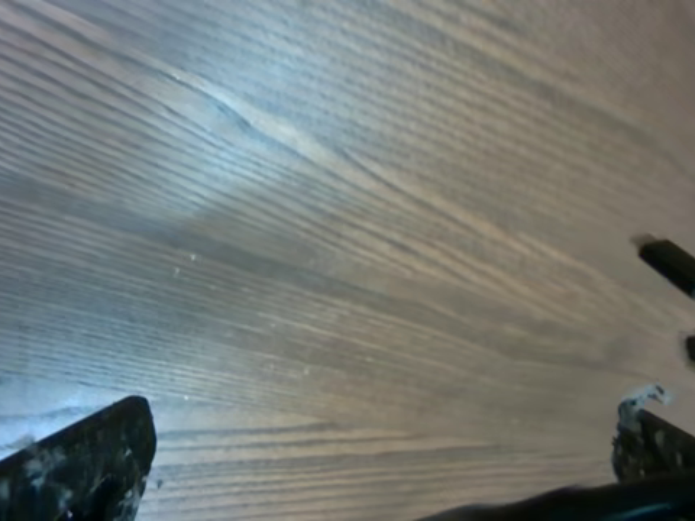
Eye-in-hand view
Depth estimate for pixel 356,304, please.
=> About 29 cm
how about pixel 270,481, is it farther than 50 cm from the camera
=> No
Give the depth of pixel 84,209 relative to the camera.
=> About 23 cm
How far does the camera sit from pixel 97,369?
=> About 25 cm
